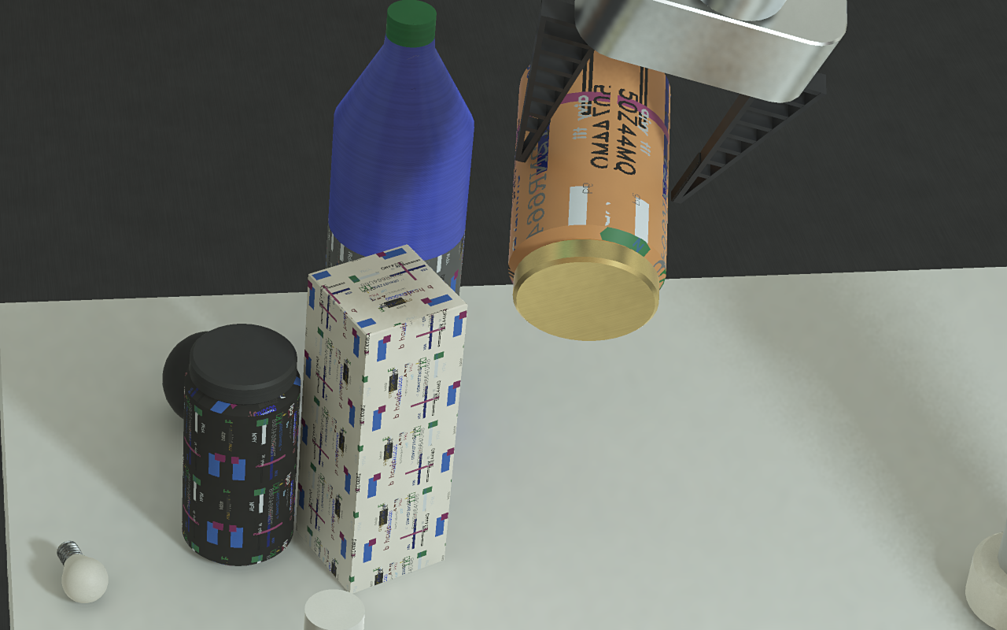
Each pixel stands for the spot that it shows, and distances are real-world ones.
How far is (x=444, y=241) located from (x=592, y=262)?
336mm

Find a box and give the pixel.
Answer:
[378, 416]

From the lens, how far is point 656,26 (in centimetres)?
136.9

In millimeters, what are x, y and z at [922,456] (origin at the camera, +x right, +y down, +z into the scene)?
(284, 96, 1909)

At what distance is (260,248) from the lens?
330.7 centimetres

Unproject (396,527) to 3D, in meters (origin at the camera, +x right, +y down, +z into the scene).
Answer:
(-0.066, 0.131, 1.741)

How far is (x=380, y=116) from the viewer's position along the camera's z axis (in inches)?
67.96

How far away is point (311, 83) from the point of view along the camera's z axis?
360.4cm

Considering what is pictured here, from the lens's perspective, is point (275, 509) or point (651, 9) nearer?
point (651, 9)

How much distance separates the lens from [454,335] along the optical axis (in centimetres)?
167.3

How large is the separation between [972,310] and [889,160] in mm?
1540

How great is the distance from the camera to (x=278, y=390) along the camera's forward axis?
5.542 ft

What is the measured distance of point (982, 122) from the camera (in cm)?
366.1

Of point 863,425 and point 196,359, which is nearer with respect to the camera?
point 196,359

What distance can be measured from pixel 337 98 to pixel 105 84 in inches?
11.54

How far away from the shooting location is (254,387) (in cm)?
167.9

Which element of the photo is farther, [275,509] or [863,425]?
[863,425]

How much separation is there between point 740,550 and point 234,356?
0.359 m
